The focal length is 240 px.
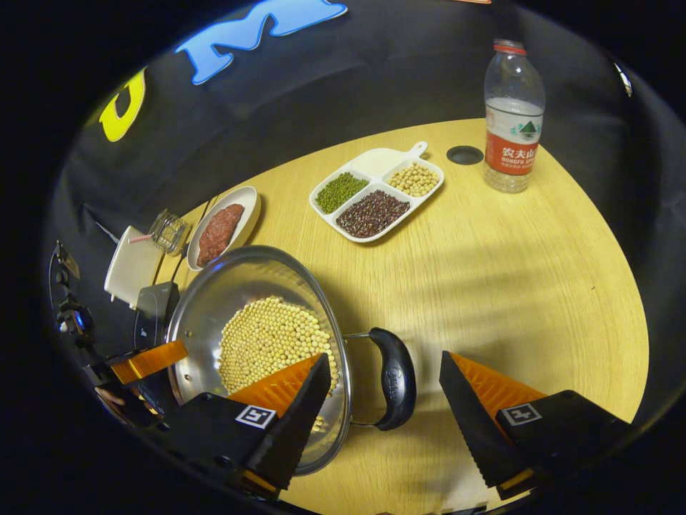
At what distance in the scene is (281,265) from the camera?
0.705 feet

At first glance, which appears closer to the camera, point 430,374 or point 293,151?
point 430,374

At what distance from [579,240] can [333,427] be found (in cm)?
33.1

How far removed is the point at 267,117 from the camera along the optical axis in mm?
386

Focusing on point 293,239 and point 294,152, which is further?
point 294,152

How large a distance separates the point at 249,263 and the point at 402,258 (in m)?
0.168

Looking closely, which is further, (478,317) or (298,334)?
(298,334)

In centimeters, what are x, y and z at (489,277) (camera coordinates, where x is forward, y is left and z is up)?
(18.0, -13.4, -2.0)

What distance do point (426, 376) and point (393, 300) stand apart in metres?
0.088

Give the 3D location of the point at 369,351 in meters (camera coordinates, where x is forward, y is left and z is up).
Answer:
(0.193, -0.021, -0.098)

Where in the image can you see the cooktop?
(153,314)

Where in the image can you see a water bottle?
(514, 119)

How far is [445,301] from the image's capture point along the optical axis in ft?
0.616

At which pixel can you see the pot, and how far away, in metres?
[233,286], 0.271 metres

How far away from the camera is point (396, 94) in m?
0.330

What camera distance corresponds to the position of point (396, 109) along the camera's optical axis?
360 millimetres

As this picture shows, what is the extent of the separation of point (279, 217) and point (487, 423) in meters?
0.389

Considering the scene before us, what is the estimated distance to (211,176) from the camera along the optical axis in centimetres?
51.7

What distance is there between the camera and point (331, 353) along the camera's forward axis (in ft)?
0.676

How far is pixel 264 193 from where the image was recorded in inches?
17.69
